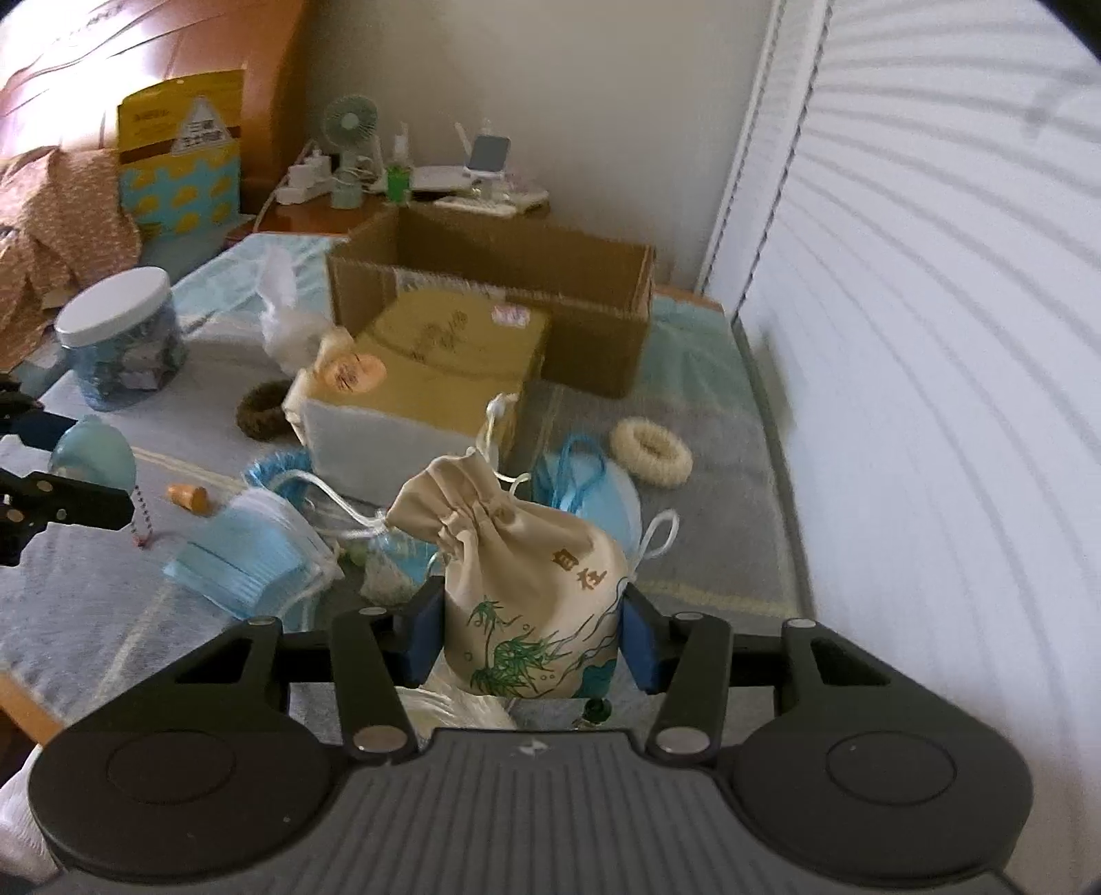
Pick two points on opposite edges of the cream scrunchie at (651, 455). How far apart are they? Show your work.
Actual size ~ 4.9 cm
Opposite edges: (612, 427), (688, 478)
Apparent size = sqrt((688 - 612)**2 + (478 - 427)**2) = 92 px
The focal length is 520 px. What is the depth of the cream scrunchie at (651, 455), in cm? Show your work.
Depth = focal length * actual size / apparent size = 520 * 4.9 / 92 = 27.7 cm
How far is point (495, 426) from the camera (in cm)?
21.4
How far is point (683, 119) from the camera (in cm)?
76.4
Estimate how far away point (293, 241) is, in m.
0.493
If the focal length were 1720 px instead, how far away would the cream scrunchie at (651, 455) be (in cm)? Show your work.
Depth = focal length * actual size / apparent size = 1720 * 4.9 / 92 = 91.6 cm
